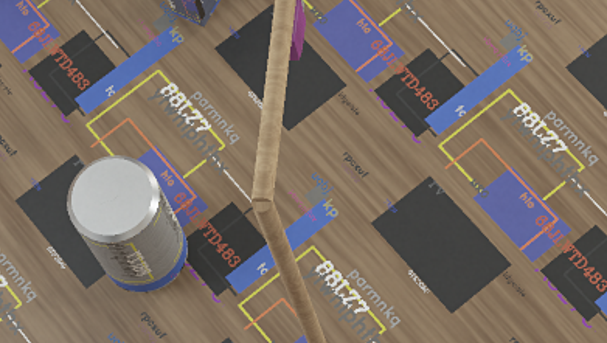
- Looking at this photo, what's the depth of the can located at 128,224? Roughly is fine. Reply in plain English.
- From the viewpoint of this photo, the can located at 128,224 is 131cm away.
- How much is the distance from the can located at 128,224 to pixel 328,284? Roughly is fine. Reply in plain English.
- The distance of the can located at 128,224 from pixel 328,284 is about 18cm.
- What's the as-the-crow-flies distance from pixel 95,197 to pixel 359,14? Roughly is fine. Reply in plain English.
- A string stretched from pixel 95,197 to pixel 359,14 would measure 29cm.
